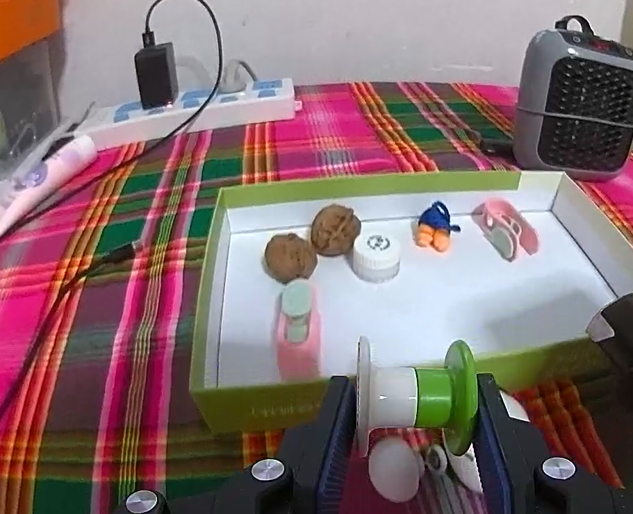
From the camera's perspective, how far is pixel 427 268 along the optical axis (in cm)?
24.7

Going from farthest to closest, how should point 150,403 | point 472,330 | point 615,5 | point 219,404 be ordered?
point 615,5, point 472,330, point 150,403, point 219,404

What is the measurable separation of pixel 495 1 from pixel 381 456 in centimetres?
63.4

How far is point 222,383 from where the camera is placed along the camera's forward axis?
191 millimetres

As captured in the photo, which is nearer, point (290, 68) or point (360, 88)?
point (360, 88)

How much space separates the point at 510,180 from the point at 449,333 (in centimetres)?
12.9

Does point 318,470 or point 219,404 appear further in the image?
point 219,404

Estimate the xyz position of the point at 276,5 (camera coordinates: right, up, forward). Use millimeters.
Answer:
(-71, 338, 512)

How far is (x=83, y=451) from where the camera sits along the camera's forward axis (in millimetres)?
169

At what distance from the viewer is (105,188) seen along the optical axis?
351mm

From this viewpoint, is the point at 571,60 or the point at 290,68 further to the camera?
the point at 290,68

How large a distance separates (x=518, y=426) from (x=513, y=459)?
0.49 inches

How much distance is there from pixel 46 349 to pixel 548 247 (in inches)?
12.89

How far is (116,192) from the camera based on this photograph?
0.34 m

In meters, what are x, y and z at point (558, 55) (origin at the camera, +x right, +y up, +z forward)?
(0.176, 0.160, 0.264)

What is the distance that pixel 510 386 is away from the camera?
6.85 inches

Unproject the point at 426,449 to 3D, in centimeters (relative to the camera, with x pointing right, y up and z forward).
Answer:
(4.4, -8.1, 16.3)

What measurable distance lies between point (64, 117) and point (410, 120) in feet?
1.69

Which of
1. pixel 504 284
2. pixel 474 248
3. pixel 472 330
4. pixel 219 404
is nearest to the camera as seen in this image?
pixel 219 404

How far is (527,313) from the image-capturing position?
216 mm

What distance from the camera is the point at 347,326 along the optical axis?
8.57 inches

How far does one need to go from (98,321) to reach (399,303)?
0.583ft

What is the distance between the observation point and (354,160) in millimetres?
353
